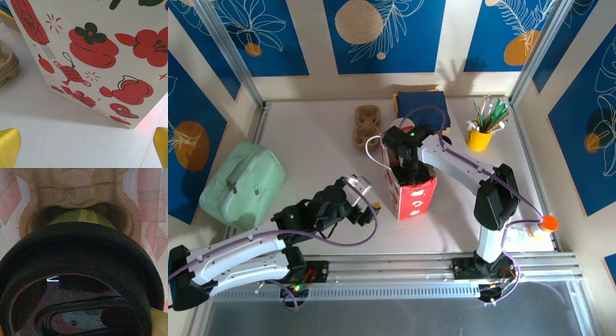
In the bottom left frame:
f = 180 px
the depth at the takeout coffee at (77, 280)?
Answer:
About 7.2 centimeters from the camera.
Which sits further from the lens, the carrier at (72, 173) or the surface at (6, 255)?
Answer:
The carrier at (72, 173) sits farther back.
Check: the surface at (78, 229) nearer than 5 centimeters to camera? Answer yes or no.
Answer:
No.
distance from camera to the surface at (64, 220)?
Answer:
It's roughly 11.9 centimeters from the lens.
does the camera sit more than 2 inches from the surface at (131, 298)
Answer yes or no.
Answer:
Yes.
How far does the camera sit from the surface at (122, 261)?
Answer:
Roughly 7.8 centimeters.
